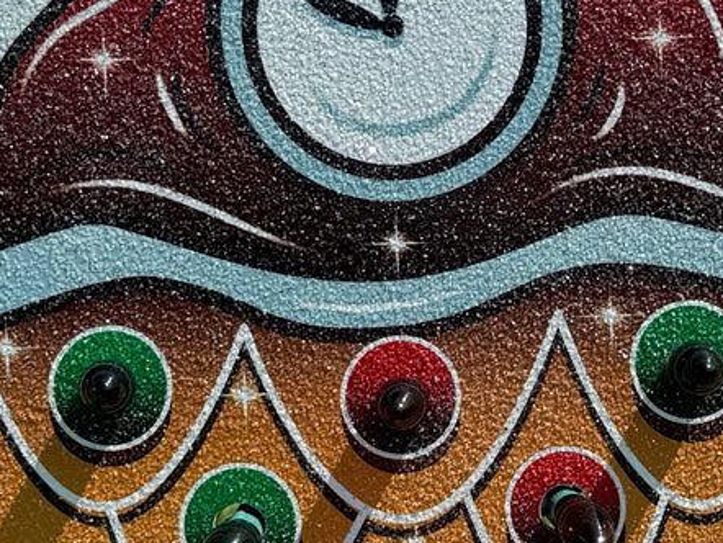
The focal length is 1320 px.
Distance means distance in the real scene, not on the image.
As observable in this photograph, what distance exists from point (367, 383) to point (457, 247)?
158 millimetres

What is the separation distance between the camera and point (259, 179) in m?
1.29

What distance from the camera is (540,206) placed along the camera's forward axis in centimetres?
128

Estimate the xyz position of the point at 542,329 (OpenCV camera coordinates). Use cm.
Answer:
(18, 6, 127)

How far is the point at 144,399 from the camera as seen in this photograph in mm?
1266

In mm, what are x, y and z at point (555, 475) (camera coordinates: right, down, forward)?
(186, 196, 1256)

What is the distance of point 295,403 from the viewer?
1268mm

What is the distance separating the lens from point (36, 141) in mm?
1296

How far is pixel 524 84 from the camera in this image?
1.30m

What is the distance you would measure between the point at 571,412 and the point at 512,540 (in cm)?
13

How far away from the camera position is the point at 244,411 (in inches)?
49.9

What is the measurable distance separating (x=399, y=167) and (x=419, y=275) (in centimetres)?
11

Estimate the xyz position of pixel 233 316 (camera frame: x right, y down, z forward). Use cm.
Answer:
(-12, 4, 128)

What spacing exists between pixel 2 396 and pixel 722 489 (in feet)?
2.29

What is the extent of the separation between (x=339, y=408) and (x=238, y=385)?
10 cm

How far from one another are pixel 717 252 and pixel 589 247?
0.41ft

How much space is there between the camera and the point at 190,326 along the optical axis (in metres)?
1.28

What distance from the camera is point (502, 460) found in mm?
1263
